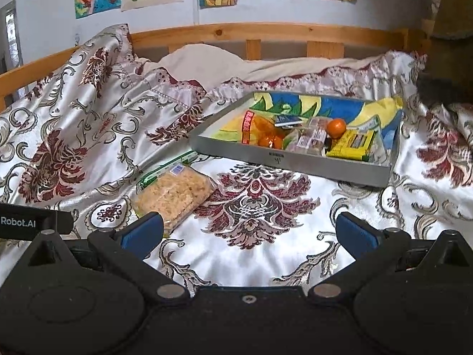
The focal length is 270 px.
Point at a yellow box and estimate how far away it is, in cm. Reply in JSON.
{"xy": [352, 145], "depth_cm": 36.1}
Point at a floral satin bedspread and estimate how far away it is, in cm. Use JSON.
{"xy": [264, 206], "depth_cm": 35.6}
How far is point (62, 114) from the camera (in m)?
0.446
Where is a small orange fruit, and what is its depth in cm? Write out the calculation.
Location: (336, 126)
Opposite edges: (328, 136), (343, 119)
Apparent size = √((343 - 328)² + (136 - 119)²) = 23 px
True size ≈ 3.7 cm
Depth = focal length × true size / apparent size = 270 × 3.7 / 23 = 43.4 cm
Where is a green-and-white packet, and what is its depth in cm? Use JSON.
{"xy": [168, 166], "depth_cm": 42.0}
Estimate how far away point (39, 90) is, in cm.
48.8
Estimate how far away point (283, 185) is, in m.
0.377
